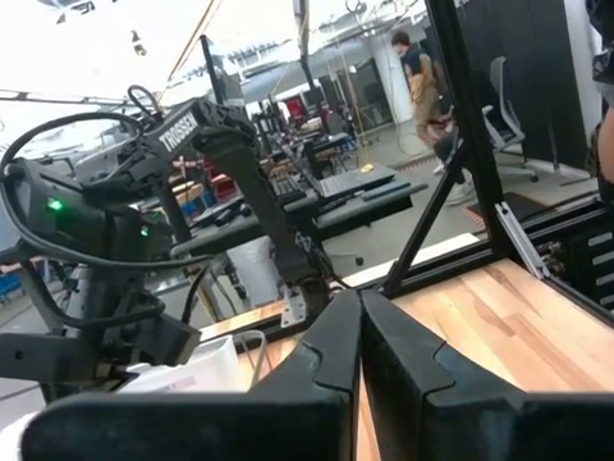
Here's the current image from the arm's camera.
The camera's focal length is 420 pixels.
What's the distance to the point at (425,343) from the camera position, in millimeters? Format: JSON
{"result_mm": 72}
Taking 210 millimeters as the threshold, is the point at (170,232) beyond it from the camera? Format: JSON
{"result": true}
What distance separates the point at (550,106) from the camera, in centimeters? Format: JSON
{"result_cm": 306.5}
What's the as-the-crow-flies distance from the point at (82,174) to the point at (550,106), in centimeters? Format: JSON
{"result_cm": 349.6}
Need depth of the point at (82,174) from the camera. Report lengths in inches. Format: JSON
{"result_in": 14.8}
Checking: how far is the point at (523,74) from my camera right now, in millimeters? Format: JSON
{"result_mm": 3172}
